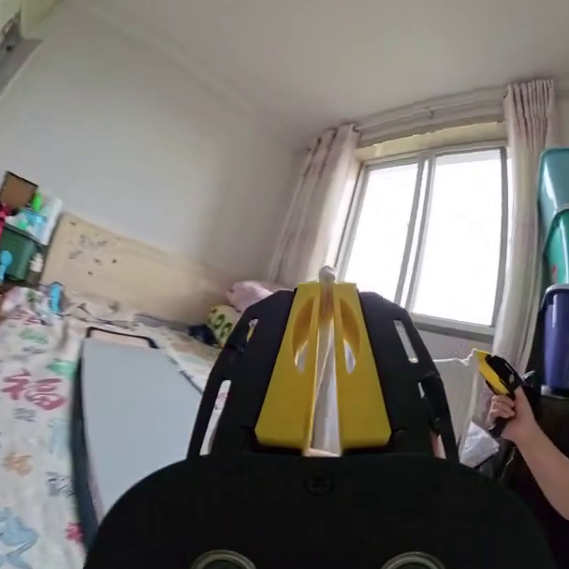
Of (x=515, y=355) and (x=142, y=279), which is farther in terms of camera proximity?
(x=142, y=279)

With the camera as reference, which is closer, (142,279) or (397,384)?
(397,384)

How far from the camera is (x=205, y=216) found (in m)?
2.595

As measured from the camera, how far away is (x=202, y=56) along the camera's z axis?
199.2 centimetres

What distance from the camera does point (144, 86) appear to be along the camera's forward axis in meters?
1.977

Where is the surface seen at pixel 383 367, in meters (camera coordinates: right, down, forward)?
(0.030, 0.026, 0.076)

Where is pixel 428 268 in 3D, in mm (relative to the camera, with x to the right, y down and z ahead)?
(1149, -129, 1907)

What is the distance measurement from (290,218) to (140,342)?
1933mm

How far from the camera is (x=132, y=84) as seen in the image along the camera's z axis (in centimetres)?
190.2

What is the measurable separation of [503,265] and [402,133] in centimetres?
155.6

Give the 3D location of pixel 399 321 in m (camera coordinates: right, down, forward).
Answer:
(0.042, 0.014, 0.090)

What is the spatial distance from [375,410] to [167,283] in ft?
8.515

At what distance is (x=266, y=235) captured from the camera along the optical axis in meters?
3.046

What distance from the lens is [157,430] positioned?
713 mm

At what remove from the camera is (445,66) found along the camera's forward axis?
1426 mm

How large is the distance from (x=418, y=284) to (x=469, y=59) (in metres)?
1.953

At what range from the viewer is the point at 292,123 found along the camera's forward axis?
279.2 centimetres

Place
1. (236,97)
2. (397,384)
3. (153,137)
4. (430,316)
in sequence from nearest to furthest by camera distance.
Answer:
(397,384) < (430,316) < (153,137) < (236,97)

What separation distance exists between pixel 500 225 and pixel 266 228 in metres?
2.385

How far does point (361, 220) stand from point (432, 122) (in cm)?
121.2

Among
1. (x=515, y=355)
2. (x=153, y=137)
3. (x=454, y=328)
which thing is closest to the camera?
(x=515, y=355)

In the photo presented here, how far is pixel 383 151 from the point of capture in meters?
2.394
